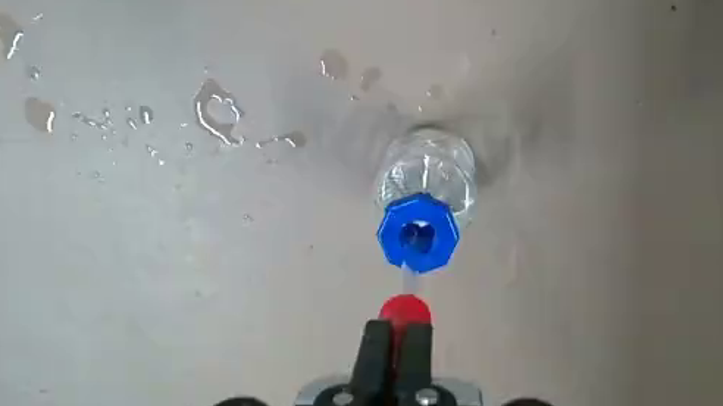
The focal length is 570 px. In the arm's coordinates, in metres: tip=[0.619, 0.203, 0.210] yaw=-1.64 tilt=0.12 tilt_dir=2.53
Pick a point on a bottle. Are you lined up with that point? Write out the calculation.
Bottle: at (425, 184)
Where the gripper would land: (427, 226)
Offset right in the picture: about -0.003 m
Offset up in the picture: about 0.013 m
Picture right, in the arm's axes = (cos(yaw), sin(yaw)) = (cos(-1.64), sin(-1.64)) = (-0.069, -0.998)
Picture up, in the arm's axes = (-sin(yaw), cos(yaw)) = (0.998, -0.069)
Move = offset right * picture right + offset up * picture up = -0.003 * (-0.069, -0.998) + 0.013 * (0.998, -0.069) = (0.013, 0.002) m
Goal = tip + move = (0.619, 0.203) + (0.013, 0.002) = (0.632, 0.205) m
Length of the move = sqrt(0.013^2 + 0.002^2) = 0.013 m
Lined up (within 0.02 m)? 0.013 < 0.02, so yes
